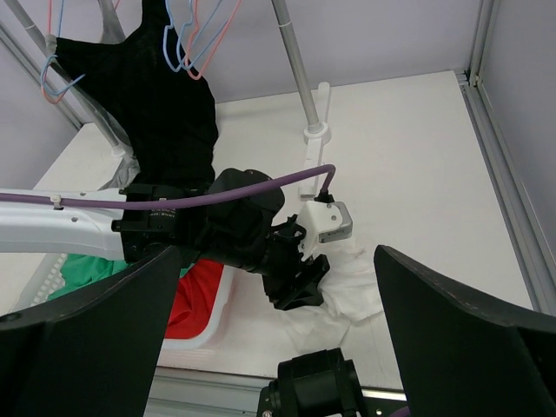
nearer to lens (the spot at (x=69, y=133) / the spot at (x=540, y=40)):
spot at (x=540, y=40)
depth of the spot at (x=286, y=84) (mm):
929
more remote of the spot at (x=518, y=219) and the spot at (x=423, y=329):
spot at (x=518, y=219)
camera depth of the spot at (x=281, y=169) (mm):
725
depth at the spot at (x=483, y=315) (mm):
73
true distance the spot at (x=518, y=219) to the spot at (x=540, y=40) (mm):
281
